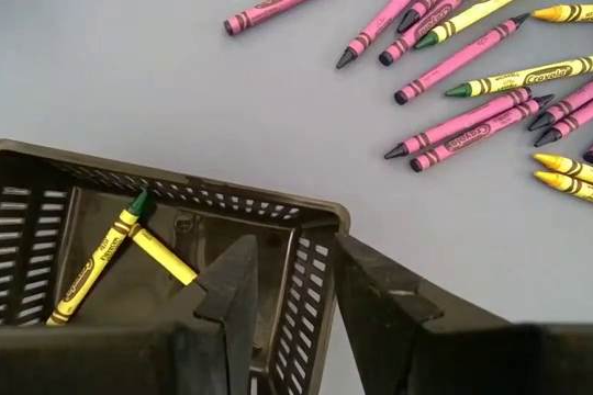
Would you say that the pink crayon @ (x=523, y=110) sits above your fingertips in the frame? Yes.
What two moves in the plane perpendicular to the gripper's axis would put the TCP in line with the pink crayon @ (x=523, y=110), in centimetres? To center the pink crayon @ (x=523, y=110) on the tool axis, the gripper moves 14.0 centimetres to the right and 3.0 centimetres up.
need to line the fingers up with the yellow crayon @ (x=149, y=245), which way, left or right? Relative to the end effector, the yellow crayon @ (x=149, y=245) falls on the left.
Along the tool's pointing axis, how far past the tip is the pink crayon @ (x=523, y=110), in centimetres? The gripper's remaining advance to be level with the pink crayon @ (x=523, y=110) is 11.1 centimetres.
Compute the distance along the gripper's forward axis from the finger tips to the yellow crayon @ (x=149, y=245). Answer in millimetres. Counting only the direction the gripper points, the yellow crayon @ (x=149, y=245) is ahead of the jaw tips by 75 millimetres.
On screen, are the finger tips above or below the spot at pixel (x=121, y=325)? In the frame, the finger tips are above the spot at pixel (x=121, y=325).
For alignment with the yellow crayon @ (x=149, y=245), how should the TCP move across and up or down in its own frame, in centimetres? To center the yellow crayon @ (x=149, y=245) on the tool axis, the gripper moves 6.9 centimetres to the left and 3.7 centimetres down.
